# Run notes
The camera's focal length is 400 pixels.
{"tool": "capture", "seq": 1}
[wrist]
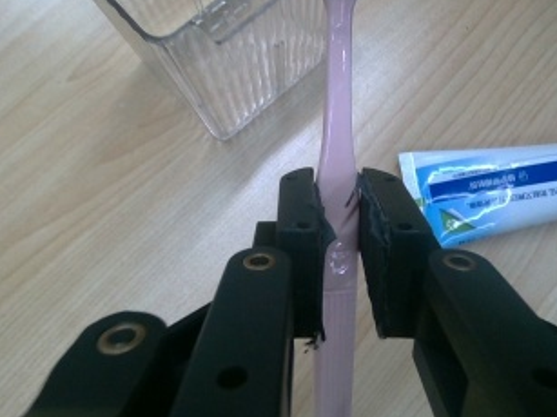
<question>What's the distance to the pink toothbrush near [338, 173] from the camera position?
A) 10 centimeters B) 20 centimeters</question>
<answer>A) 10 centimeters</answer>
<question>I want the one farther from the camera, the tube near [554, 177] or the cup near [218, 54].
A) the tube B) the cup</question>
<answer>A) the tube</answer>
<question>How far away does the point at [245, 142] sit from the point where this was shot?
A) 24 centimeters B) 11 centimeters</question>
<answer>A) 24 centimeters</answer>
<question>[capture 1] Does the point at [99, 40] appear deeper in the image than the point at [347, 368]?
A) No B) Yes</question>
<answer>B) Yes</answer>
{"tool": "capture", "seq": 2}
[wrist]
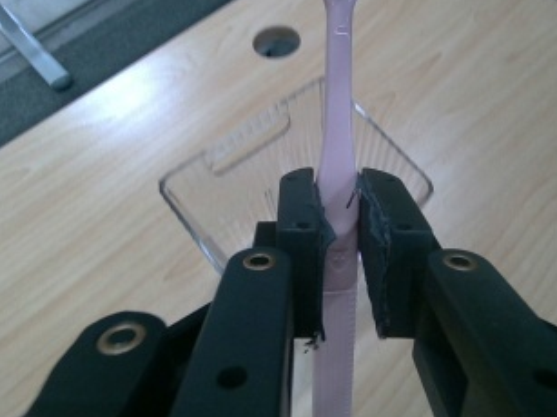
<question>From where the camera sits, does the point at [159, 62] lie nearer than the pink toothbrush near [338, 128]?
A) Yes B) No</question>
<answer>B) No</answer>
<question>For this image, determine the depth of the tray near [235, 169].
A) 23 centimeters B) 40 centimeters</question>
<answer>A) 23 centimeters</answer>
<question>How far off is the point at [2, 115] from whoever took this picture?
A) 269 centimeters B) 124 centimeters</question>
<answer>B) 124 centimeters</answer>
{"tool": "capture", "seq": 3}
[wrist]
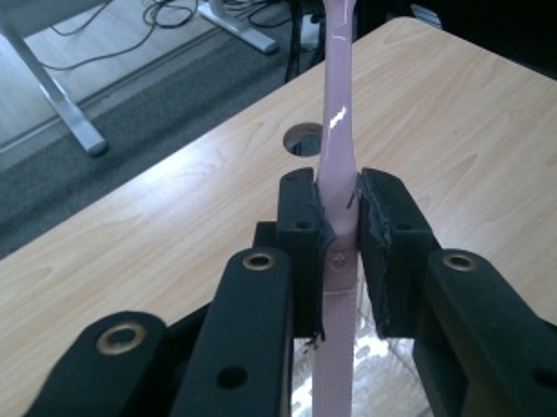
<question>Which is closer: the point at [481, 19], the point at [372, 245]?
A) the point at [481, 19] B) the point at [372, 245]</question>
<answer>B) the point at [372, 245]</answer>
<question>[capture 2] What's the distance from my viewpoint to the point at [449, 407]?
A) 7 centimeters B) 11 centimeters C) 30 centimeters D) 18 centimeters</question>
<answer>A) 7 centimeters</answer>
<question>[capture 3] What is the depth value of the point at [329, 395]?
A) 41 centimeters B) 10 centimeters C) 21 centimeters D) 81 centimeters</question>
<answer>B) 10 centimeters</answer>
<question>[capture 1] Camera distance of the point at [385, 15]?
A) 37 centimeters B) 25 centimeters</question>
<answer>B) 25 centimeters</answer>
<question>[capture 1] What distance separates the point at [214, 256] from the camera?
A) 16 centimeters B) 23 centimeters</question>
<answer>B) 23 centimeters</answer>
